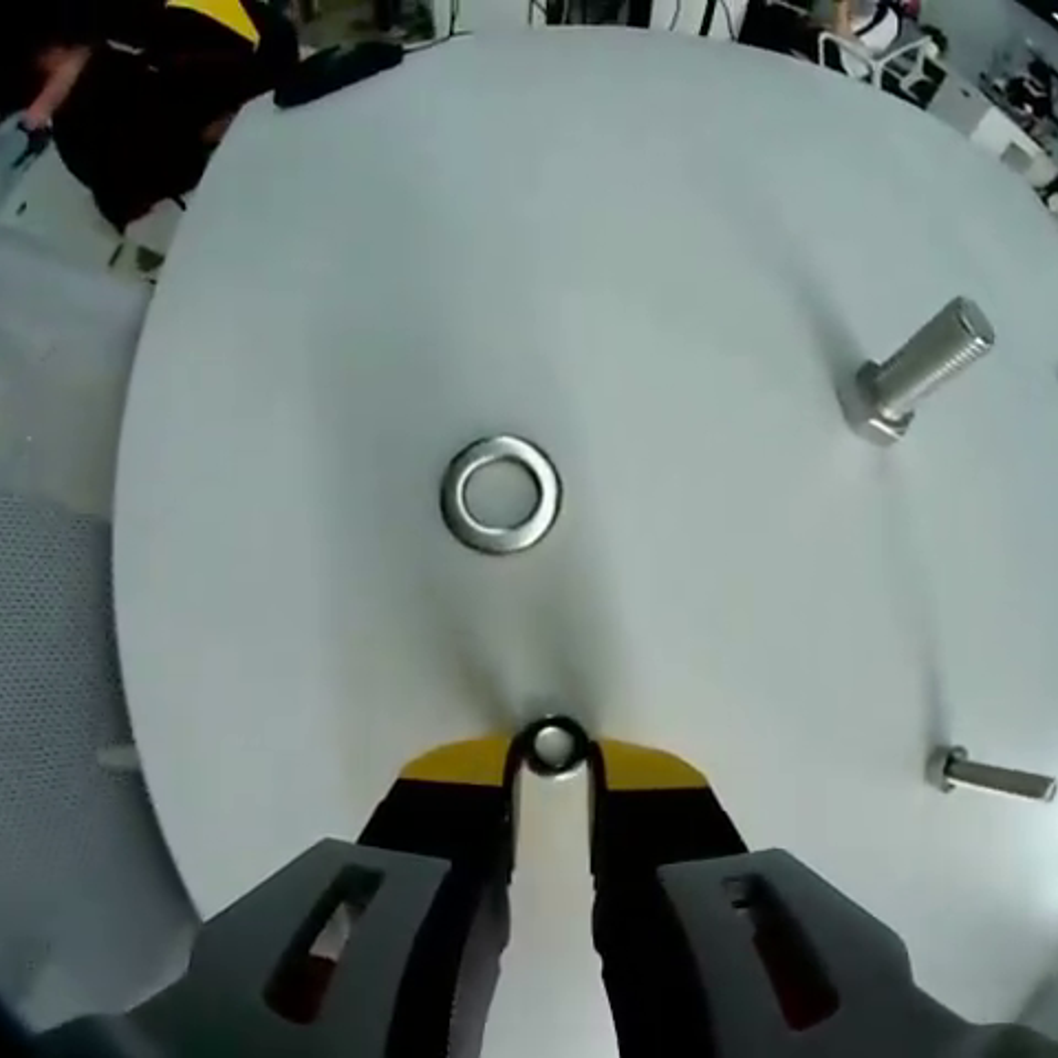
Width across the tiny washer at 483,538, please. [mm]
~34 mm

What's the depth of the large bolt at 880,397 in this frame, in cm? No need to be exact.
~12 cm

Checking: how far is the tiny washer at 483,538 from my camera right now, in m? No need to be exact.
~0.13 m

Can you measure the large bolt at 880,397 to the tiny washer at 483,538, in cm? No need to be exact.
~14 cm

